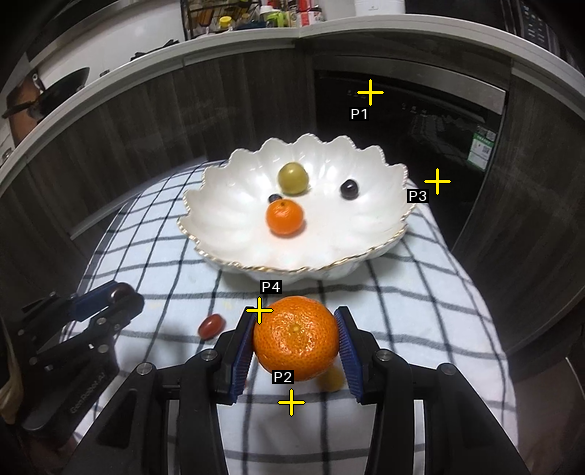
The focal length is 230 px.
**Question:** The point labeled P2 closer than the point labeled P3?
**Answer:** yes

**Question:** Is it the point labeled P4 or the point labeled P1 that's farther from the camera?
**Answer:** The point labeled P1 is further away.

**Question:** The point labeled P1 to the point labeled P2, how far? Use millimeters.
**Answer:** Estimated: 649 millimeters.

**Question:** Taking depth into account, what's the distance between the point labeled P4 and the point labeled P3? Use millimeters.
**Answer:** About 480 millimeters.

